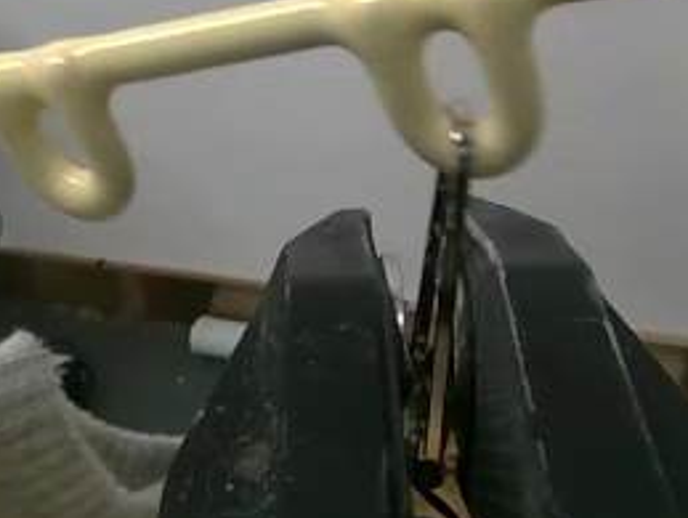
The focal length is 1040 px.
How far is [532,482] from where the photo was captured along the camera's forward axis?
2.60 inches

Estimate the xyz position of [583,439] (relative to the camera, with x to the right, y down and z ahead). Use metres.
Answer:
(0.015, 0.011, 0.068)

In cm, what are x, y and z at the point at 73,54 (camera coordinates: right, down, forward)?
(-2.3, -1.7, 8.5)

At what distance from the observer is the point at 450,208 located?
91mm

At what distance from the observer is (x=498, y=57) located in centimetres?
7.8

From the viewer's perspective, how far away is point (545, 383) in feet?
0.235

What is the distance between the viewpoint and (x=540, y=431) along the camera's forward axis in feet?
0.223

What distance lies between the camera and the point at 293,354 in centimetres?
7.4

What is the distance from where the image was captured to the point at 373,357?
0.243 feet

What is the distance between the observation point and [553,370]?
2.86 inches

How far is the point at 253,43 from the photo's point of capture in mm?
82
